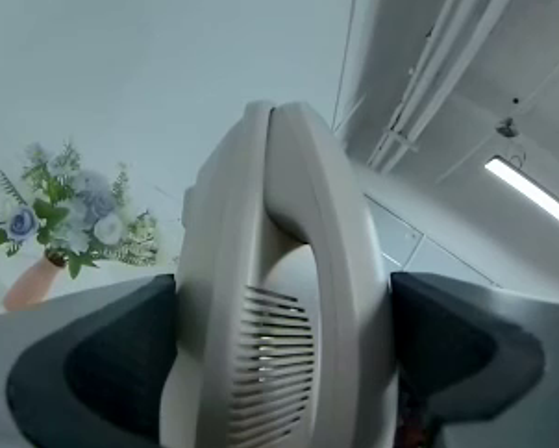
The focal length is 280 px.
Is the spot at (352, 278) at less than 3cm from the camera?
no
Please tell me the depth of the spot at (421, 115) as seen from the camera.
211cm
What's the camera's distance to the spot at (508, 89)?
213cm
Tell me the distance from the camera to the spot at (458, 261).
317cm
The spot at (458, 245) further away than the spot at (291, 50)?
yes
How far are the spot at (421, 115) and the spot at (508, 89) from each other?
116cm
